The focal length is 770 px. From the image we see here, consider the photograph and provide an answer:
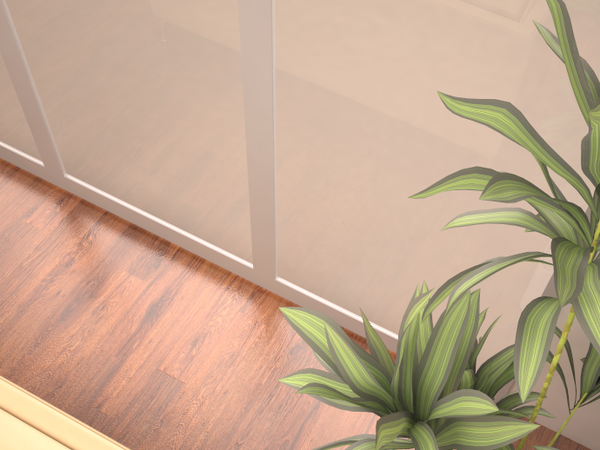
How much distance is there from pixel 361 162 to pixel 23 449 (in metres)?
1.18

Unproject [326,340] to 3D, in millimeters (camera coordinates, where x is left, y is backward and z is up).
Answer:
(-48, -1375, -210)

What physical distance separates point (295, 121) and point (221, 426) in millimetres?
1160

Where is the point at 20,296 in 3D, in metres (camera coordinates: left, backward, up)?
(1.10, -3.06, -0.28)

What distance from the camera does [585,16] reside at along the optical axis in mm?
1573

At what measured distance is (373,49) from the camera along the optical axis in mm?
1930

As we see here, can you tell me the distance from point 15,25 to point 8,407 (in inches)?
53.8

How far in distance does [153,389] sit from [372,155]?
126 centimetres

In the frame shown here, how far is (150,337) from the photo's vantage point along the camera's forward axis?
9.71ft

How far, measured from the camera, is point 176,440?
270 cm

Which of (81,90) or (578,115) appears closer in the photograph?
(578,115)

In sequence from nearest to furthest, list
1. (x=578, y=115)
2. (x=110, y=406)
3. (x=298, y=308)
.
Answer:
(x=298, y=308) < (x=578, y=115) < (x=110, y=406)

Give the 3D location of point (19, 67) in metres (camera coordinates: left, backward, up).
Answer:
(0.99, -2.85, 0.55)

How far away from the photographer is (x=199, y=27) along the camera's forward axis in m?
2.21

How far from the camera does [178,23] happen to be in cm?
225

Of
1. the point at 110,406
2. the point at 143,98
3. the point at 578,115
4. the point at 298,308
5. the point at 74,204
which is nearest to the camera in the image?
the point at 298,308

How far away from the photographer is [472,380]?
1.65 meters

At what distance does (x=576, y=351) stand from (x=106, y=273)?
1836 millimetres

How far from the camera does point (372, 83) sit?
2012 mm

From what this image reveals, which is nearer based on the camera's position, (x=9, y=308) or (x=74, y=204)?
(x=9, y=308)

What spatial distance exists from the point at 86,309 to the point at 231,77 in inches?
48.7

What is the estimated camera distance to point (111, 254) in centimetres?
320

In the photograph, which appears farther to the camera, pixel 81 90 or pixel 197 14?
pixel 81 90
